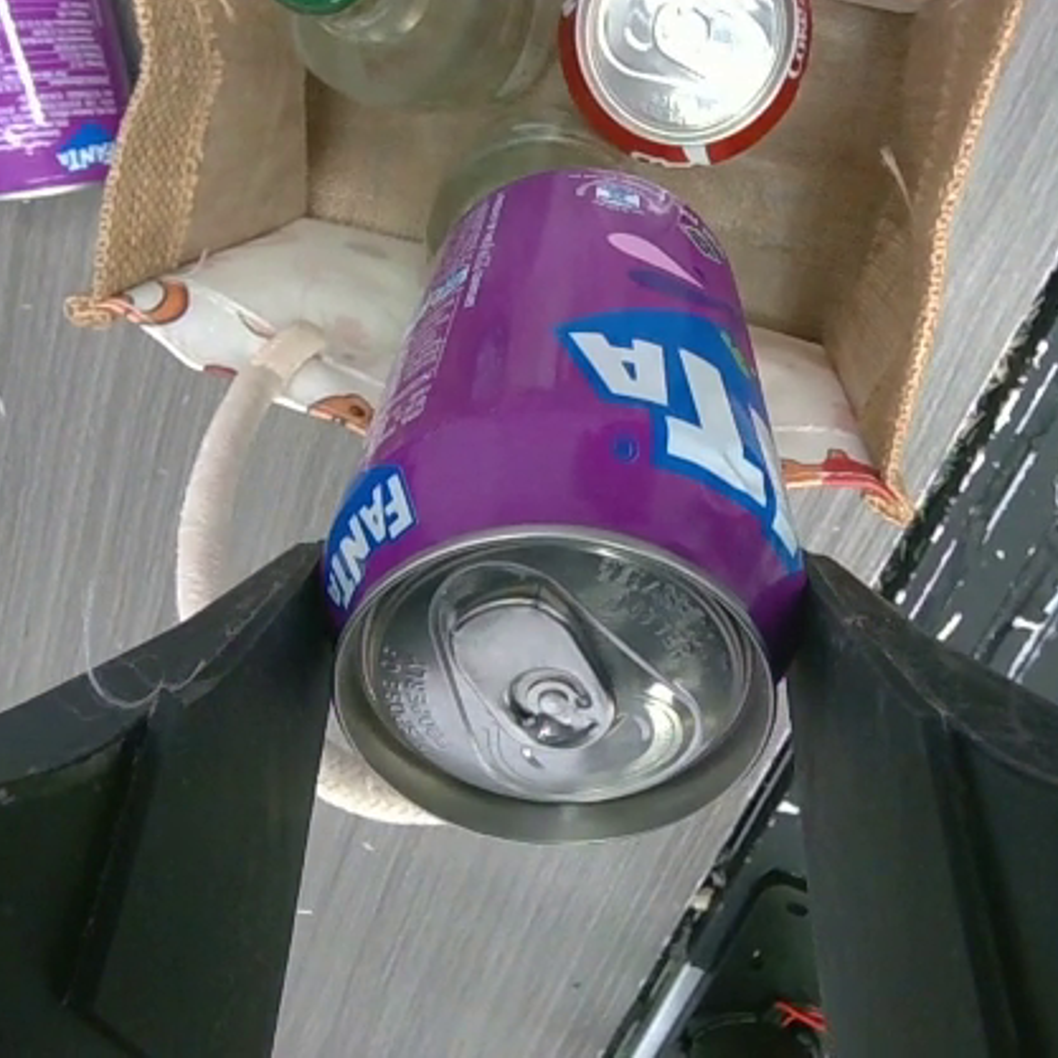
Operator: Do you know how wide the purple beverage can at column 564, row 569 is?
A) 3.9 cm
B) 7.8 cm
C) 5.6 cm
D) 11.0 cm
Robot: C) 5.6 cm
